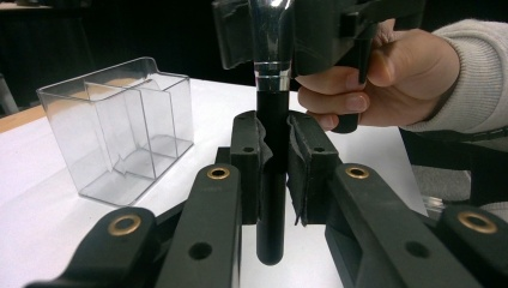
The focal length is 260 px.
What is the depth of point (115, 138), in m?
0.203
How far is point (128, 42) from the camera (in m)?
1.190
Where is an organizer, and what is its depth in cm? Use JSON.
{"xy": [119, 111], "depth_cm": 19.9}
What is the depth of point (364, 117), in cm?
22.7
